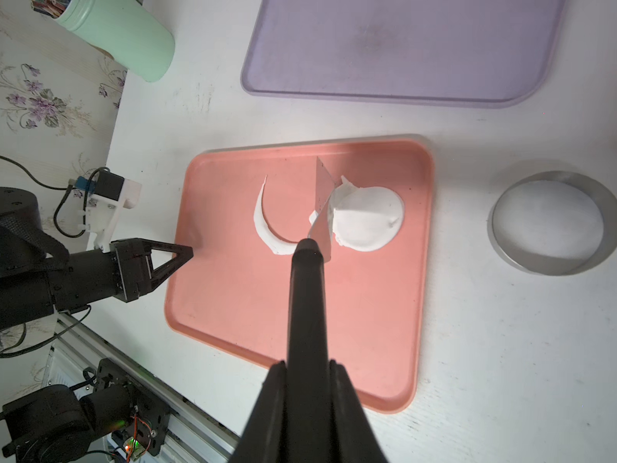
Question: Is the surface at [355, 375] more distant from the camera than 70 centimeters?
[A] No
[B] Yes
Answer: A

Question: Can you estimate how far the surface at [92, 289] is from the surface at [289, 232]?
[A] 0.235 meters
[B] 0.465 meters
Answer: A

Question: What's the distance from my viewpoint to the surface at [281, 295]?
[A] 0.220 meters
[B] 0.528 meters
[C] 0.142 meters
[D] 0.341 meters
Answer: D

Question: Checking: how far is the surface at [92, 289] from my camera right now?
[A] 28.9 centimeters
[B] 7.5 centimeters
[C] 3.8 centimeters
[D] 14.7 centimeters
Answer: A

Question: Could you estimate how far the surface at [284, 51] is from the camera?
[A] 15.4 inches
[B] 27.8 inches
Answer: A

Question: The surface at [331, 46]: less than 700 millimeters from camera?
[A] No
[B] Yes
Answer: B

